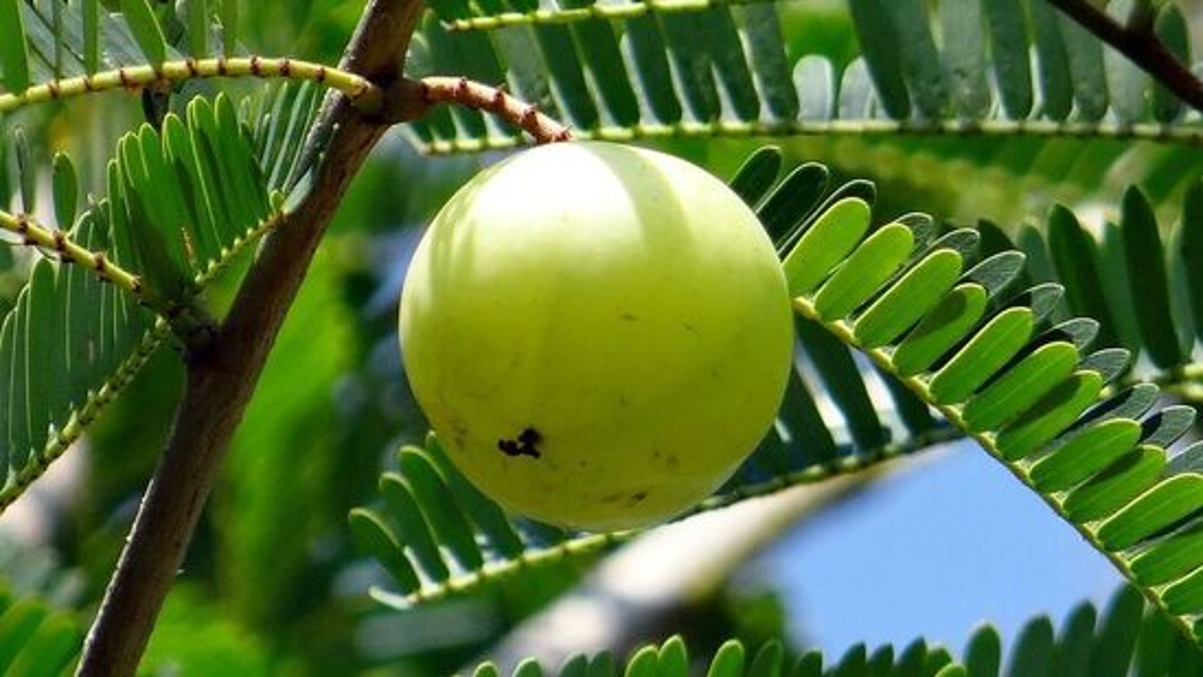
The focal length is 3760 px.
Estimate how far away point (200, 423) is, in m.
0.293
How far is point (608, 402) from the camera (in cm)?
27.1
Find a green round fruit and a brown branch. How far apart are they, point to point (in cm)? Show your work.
Green round fruit: at (594, 331), depth ≈ 26.9 cm
Brown branch: at (491, 106), depth ≈ 29.5 cm
Gap in the image plane ≈ 2.0 cm
Depth gap = 29.5 − 26.9 = 2.6 cm
Straight-line distance = √(gap in the image plane² + depth gap²) = √(2.0² + 2.6²) = 3.3 cm
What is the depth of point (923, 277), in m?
0.317
